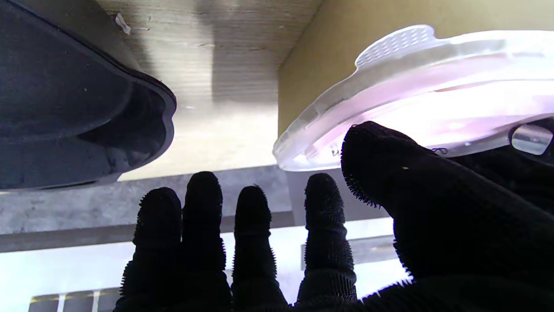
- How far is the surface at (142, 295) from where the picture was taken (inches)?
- 3.3 in
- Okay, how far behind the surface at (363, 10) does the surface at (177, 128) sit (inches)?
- 4.7 in
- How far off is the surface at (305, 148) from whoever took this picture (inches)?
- 4.2 in
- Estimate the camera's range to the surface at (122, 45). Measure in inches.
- 3.0 in
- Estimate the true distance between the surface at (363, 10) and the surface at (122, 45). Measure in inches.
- 3.0 in
